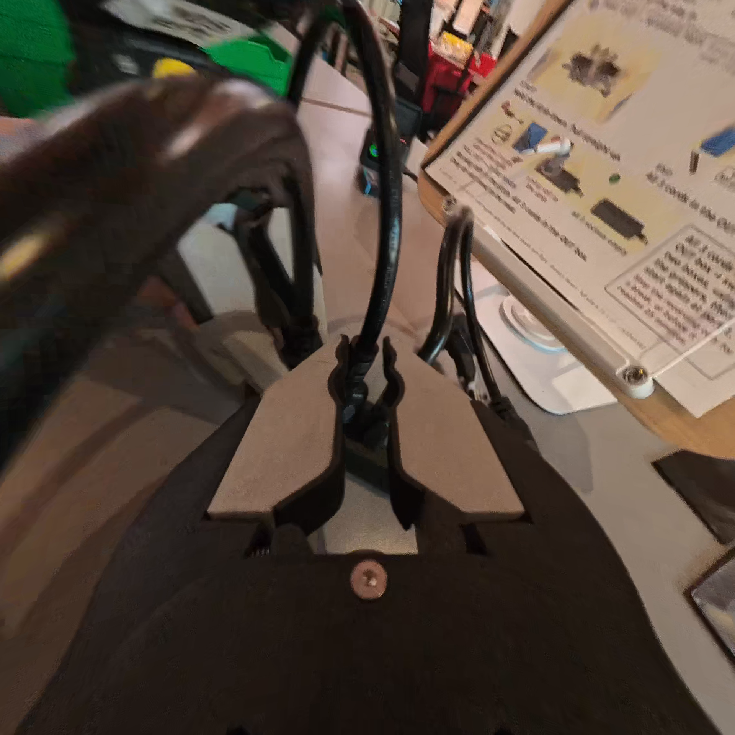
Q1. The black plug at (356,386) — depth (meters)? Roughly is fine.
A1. about 0.16 meters

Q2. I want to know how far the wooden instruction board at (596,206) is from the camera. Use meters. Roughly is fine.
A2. about 0.23 meters

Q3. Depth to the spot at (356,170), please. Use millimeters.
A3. about 487 millimeters

